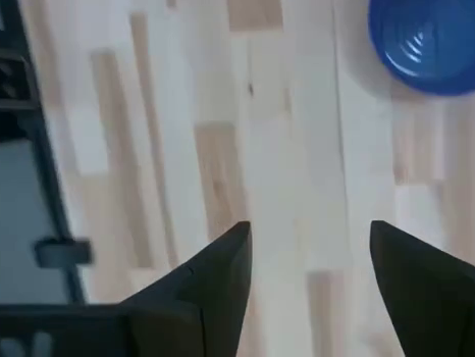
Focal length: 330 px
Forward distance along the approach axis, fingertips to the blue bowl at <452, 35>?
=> 0.192 meters
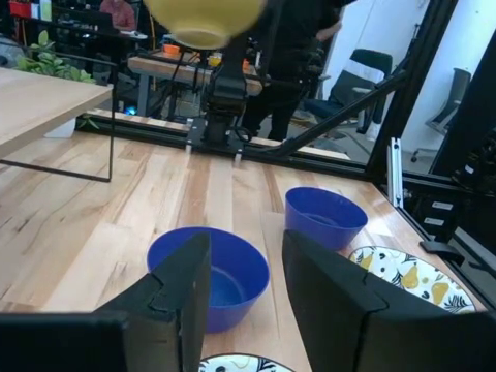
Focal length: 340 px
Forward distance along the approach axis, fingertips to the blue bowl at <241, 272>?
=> 0.221 meters
